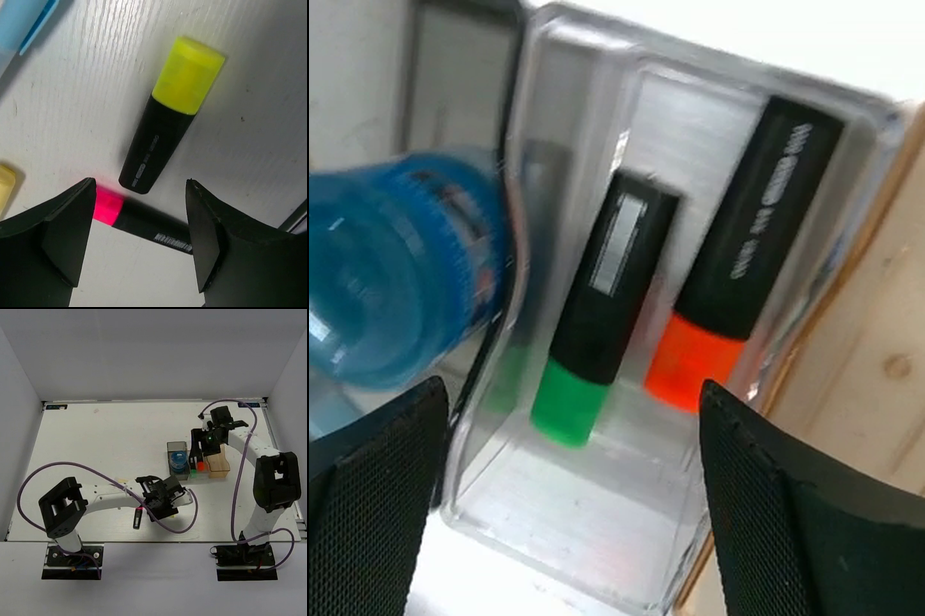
Query: I want the one farther from the camera, the dark grey bin at (344,66) or the tan bin at (923,304).
A) the dark grey bin
B) the tan bin
Result: A
Query: Say how far the tan bin at (923,304) is from the spot at (388,73).
A) 40 cm
B) 20 cm
C) 81 cm
Result: B
Query: What depth does the camera see the orange-capped highlighter at (730,273) at?
A) 18 cm
B) 8 cm
C) 40 cm
Result: A
Query: Need the camera-distance difference: the green-capped highlighter at (596,333) minus the spot at (375,170).
A) 4 cm
B) 9 cm
Result: A
Query: Let me know whether the blue roll at (380,281) is farther from the camera than 30 cm.
A) Yes
B) No
Result: B
Query: If I'm looking through this camera, how far away is the spot at (685,561)?
A) 11 cm
B) 17 cm
Result: B
Query: Distance between the green-capped highlighter at (596,333) and the orange-capped highlighter at (730,273) please
A) 2 cm
B) 5 cm
Result: B
Query: Is the spot at (570,471) nearer to the point the photo was taken from than the spot at (821,125)?
A) No
B) Yes
Result: A
